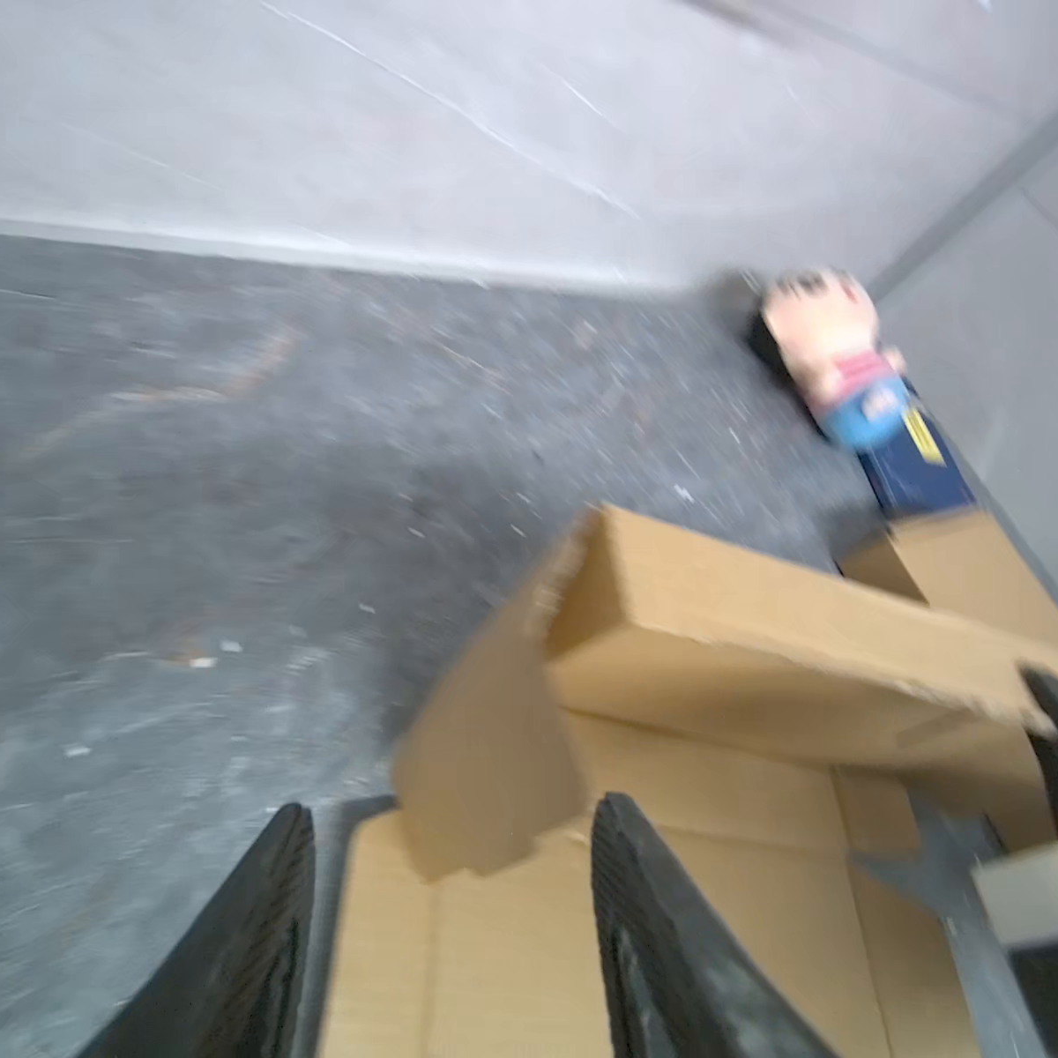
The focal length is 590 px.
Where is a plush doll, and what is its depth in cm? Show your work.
Pixel: (818, 306)
Endpoints: (797, 273), (884, 441)
Apparent size = √((884 − 797)² + (441 − 273)²) = 189 px
Actual size ≈ 17.0 cm
Distance from the camera = focal length × actual size / apparent size = 590 × 17.0 / 189 = 53.1 cm
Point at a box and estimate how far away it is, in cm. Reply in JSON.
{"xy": [748, 659], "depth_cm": 20.4}
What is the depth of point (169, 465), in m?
0.328
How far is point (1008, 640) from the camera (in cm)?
25.5
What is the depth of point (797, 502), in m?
0.526
